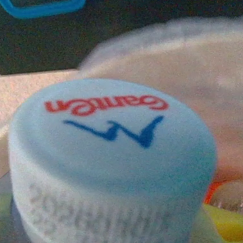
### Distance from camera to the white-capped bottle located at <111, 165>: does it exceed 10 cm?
No

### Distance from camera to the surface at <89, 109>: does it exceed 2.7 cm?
Yes

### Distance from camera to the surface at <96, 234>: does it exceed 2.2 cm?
Yes

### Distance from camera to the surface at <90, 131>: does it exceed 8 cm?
No

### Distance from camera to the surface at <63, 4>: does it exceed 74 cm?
No

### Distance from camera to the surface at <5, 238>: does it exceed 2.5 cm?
Yes

